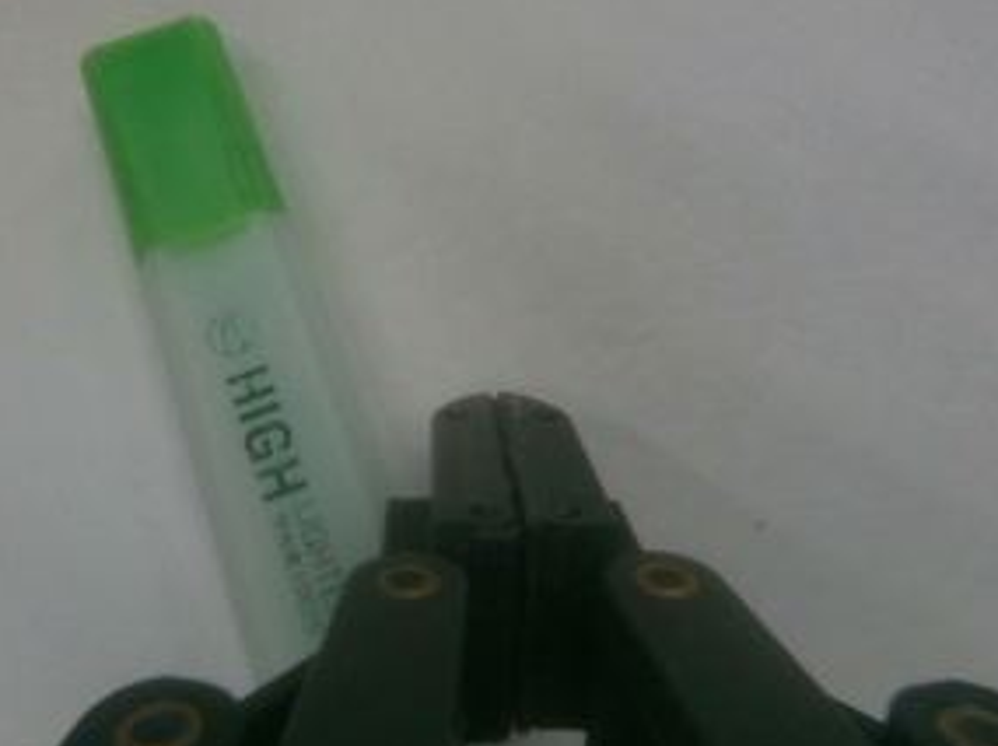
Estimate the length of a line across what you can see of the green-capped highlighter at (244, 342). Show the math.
True size ≈ 2.3 cm
Endpoints: (169, 364), (310, 324)
Size in pixels = √((310 − 169)² + (364 − 324)²) = 147 px
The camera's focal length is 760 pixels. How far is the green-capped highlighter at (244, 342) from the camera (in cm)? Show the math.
Distance = focal length × true size ÷ size in pixels = 760 × 2.3 ÷ 147 = 11.9 cm
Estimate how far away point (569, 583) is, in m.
0.070
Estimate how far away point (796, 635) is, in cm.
10.7
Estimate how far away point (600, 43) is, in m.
0.136
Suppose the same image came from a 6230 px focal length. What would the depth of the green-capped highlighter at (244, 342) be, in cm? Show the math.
Distance = focal length × true size ÷ size in pixels = 6230 × 2.3 ÷ 147 = 97.5 cm
